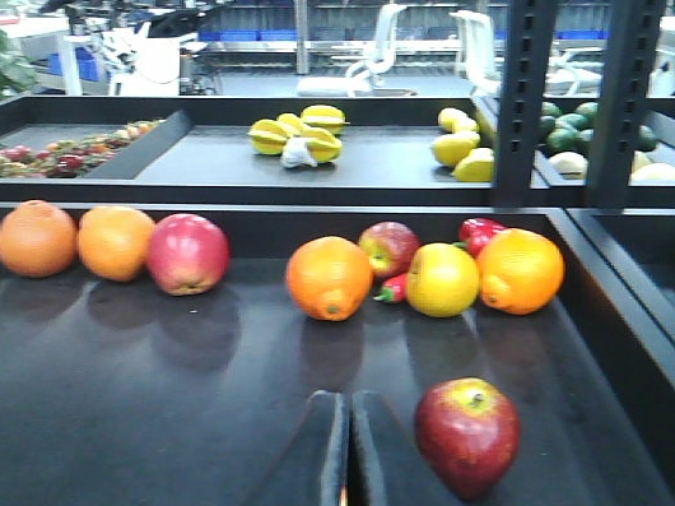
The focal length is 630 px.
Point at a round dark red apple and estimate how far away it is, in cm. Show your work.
Location: (189, 247)
Opposite edges: (148, 254), (229, 254)
Apparent span = 229 - 148 = 81 px
Physical span: about 9.5 cm
Distance from the camera = focal length * physical span / apparent span = 630 * 9.5 / 81 = 73.9 cm
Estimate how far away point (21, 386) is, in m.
0.605
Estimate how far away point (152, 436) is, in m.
0.535
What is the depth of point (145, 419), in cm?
55.7
